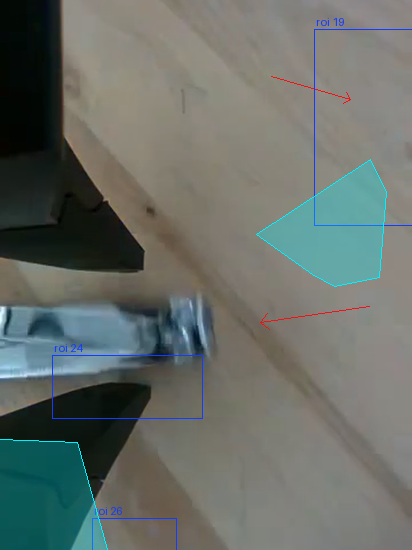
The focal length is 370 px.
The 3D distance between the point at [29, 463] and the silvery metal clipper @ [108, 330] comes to 48 mm.
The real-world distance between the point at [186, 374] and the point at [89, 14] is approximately 135 mm.
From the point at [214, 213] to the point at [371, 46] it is 71 mm.
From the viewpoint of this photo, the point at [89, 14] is 140 mm away.
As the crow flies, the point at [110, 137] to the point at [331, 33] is 79 mm.
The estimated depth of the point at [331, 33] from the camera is 122 mm.
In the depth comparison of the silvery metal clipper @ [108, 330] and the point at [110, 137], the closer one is the silvery metal clipper @ [108, 330].
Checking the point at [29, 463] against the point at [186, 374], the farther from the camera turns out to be the point at [186, 374].
